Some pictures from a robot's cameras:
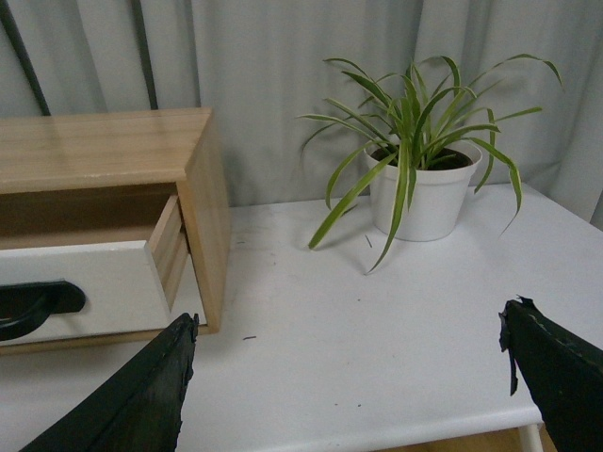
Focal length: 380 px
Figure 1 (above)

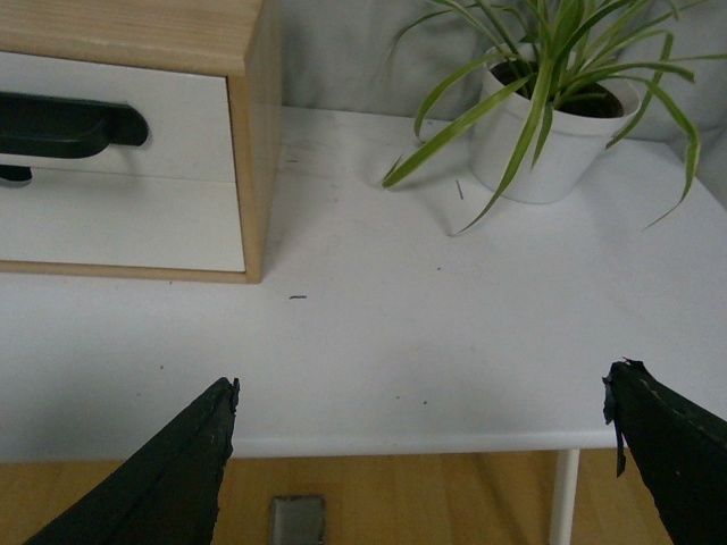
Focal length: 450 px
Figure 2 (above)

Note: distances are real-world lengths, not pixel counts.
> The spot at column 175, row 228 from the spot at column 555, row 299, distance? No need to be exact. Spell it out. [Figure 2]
three hundred eighty-two millimetres
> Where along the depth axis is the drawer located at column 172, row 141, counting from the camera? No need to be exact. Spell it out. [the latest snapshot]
three hundred twelve millimetres
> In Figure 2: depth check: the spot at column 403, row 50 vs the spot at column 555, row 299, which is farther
the spot at column 403, row 50
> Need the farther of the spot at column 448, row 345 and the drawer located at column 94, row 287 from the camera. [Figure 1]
the spot at column 448, row 345
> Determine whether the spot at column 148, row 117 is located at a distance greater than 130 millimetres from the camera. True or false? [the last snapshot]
true
